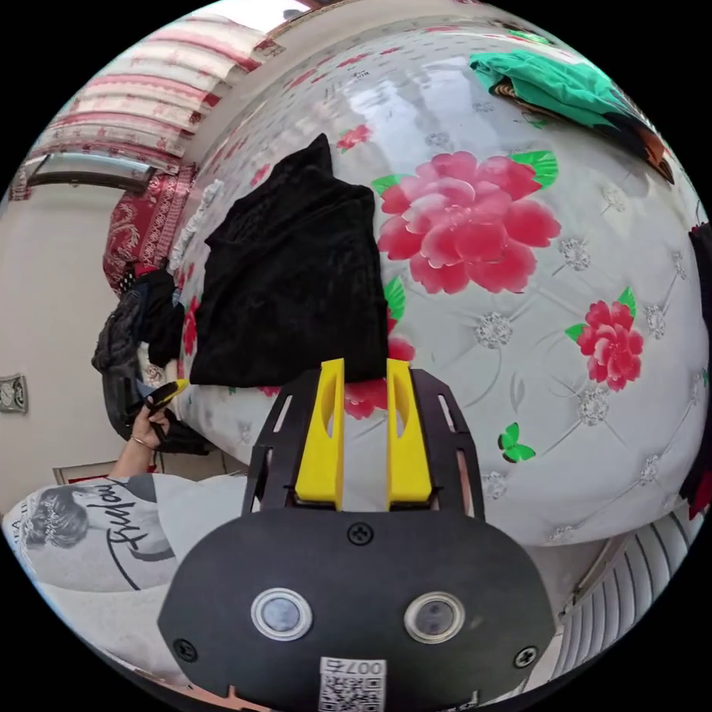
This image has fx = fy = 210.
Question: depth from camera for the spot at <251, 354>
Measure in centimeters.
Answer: 31 centimeters

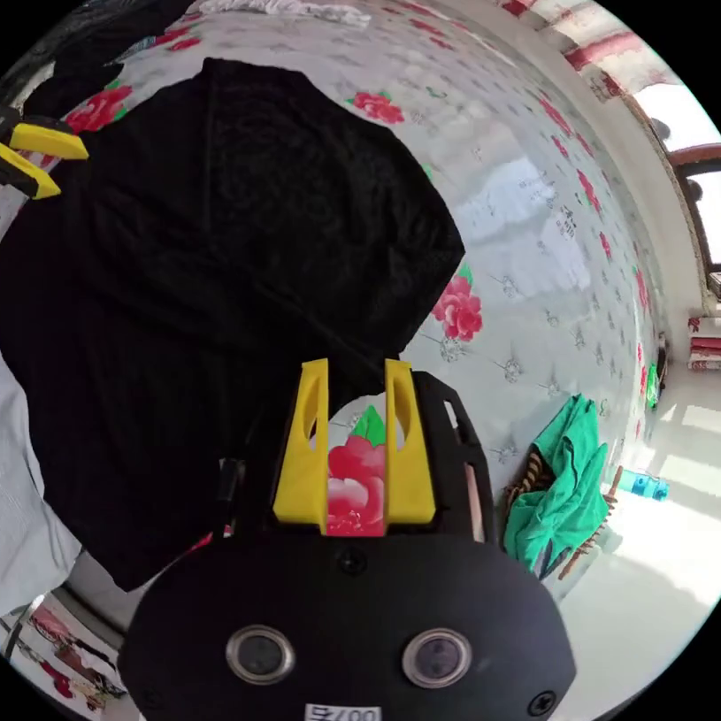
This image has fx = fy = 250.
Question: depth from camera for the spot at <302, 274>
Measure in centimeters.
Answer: 21 centimeters

